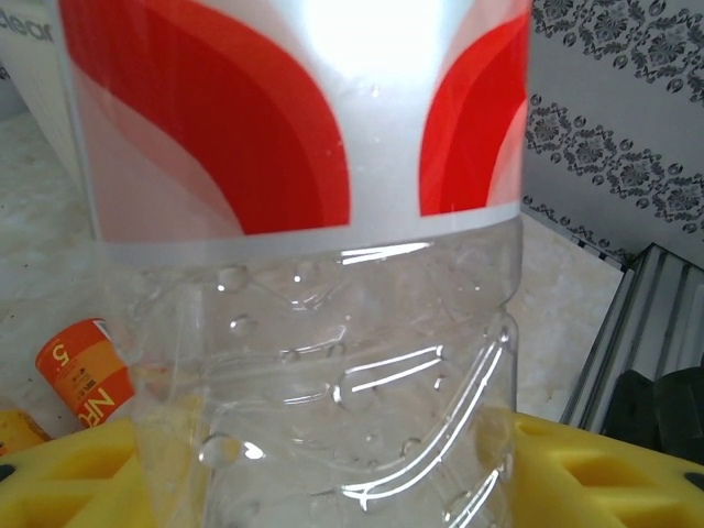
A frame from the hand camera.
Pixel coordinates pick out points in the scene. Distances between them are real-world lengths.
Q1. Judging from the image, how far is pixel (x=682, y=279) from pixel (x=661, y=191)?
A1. 4 inches.

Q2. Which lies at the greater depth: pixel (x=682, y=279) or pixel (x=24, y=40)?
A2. Pixel (x=682, y=279).

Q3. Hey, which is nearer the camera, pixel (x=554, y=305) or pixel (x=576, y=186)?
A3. Pixel (x=554, y=305).

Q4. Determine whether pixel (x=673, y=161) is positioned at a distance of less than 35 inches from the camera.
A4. Yes.

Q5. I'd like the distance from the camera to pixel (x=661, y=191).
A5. 20 inches.

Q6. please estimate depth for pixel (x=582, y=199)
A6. 23 inches.

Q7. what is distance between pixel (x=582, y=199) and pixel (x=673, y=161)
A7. 4 inches.

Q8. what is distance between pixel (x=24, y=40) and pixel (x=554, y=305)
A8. 20 inches.

